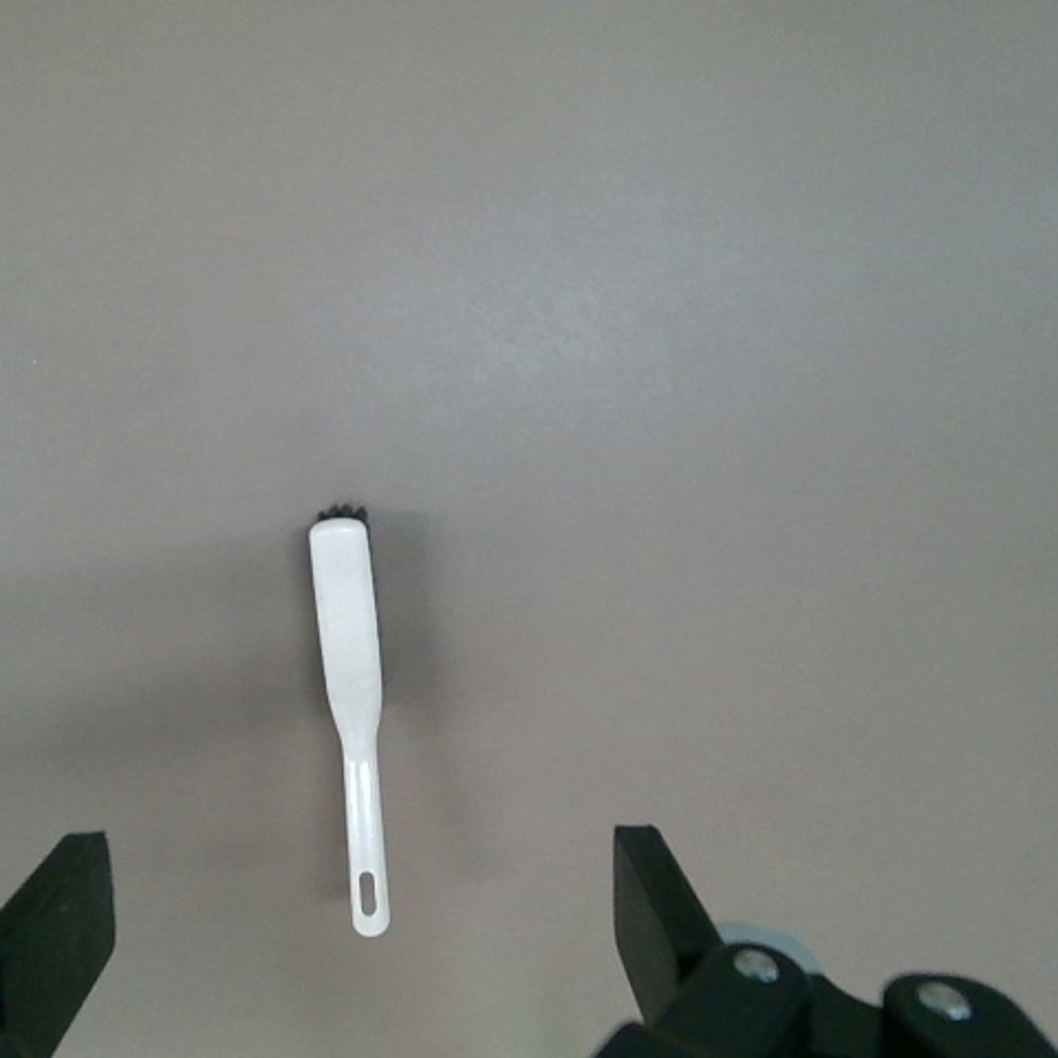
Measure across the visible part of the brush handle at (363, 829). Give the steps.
Real span ≈ 11.8 cm
Opposite edges: (358, 753), (372, 936)
Span in pixels = sqrt((372 - 358)^2 + (936 - 753)^2) = 184 px
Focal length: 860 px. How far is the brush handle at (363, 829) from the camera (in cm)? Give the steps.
Depth = focal length * real span / span in pixels = 860 * 11.8 / 184 = 55.2 cm
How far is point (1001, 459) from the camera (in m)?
0.60
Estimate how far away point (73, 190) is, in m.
0.58
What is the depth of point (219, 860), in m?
0.65
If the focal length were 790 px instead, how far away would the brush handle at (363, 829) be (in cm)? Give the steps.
Depth = focal length * real span / span in pixels = 790 * 11.8 / 184 = 50.7 cm
